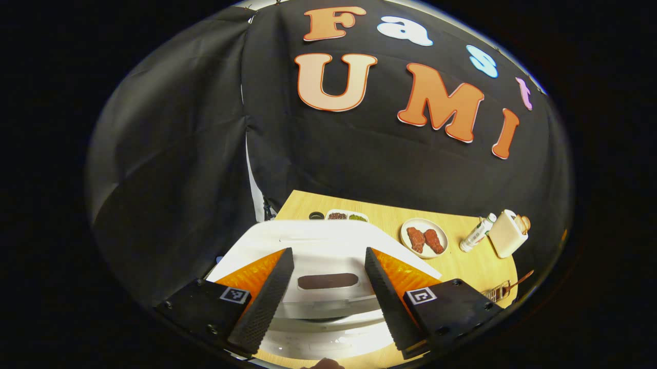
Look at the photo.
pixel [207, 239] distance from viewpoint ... 57.9 cm
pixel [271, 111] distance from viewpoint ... 57.8 cm
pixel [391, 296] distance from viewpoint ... 7.1 cm
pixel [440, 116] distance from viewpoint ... 44.9 cm
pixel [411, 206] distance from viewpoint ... 72.3 cm
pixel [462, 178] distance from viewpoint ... 56.8 cm
